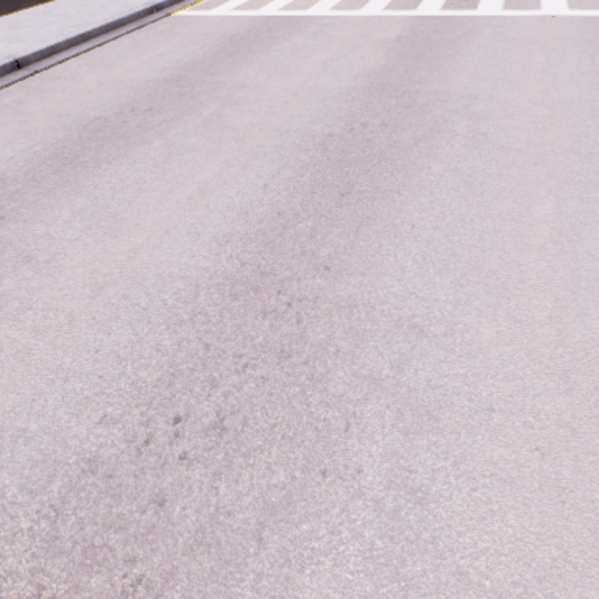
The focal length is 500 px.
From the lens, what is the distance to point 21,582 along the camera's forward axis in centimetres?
266

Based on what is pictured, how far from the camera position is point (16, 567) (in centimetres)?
272

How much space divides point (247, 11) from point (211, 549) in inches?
539

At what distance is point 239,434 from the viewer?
3209mm

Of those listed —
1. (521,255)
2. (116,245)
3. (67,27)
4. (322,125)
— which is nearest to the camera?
(521,255)

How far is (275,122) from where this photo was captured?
7.05 meters

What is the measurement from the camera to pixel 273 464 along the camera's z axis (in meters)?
3.03

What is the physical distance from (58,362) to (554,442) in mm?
3450

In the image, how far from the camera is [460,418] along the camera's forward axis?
10.4ft

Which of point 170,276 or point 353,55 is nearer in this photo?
point 170,276

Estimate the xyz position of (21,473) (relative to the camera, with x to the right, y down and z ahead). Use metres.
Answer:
(-1.69, 1.05, 3.13)

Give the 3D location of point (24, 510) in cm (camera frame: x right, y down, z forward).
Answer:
(-157, 120, 295)

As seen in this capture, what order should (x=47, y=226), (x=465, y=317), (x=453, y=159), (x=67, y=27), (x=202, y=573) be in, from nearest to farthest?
(x=202, y=573) < (x=465, y=317) < (x=47, y=226) < (x=453, y=159) < (x=67, y=27)

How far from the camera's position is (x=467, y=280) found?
414cm

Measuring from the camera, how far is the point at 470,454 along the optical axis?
297 centimetres

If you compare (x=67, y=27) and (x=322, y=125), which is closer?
(x=322, y=125)

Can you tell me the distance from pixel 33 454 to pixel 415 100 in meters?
6.61

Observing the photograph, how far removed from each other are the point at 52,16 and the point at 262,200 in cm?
1169

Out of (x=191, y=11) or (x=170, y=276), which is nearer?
(x=170, y=276)

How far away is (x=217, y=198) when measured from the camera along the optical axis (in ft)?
18.1

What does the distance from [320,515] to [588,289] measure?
2788mm

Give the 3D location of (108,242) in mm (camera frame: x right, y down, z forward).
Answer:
(-1902, -580, 5006)

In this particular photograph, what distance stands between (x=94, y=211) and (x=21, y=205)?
0.97 m
